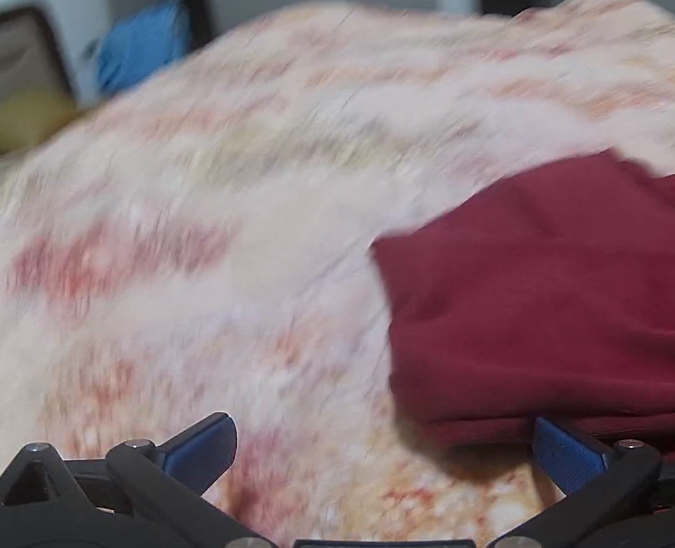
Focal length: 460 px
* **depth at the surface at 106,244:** 35.0 centimetres
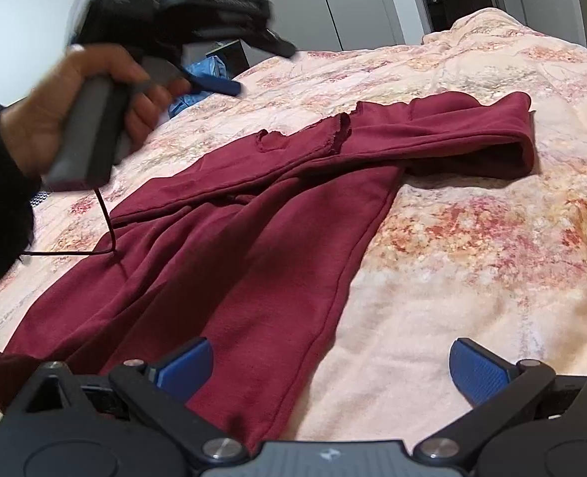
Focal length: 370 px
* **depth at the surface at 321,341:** 18.4 centimetres
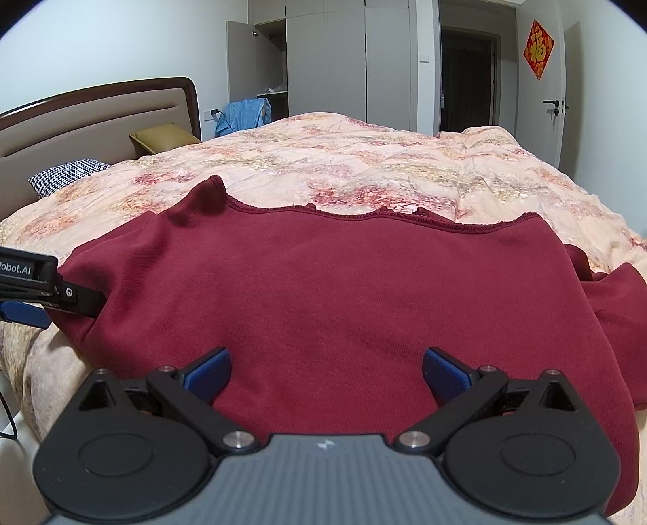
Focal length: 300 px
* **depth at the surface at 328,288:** 19.3 centimetres
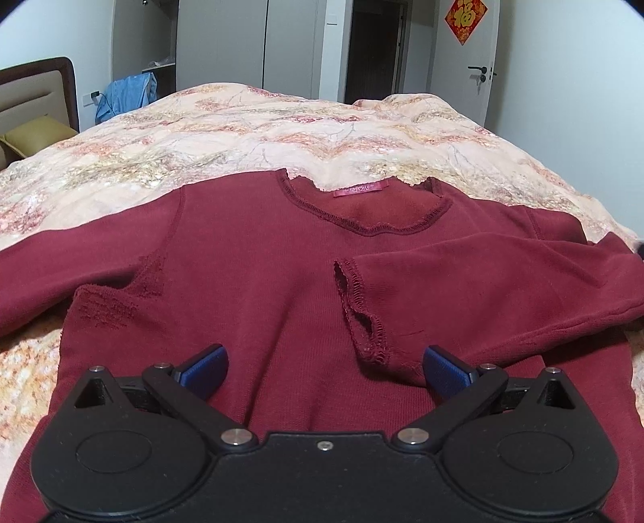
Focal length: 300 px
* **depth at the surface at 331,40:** 200.3 centimetres
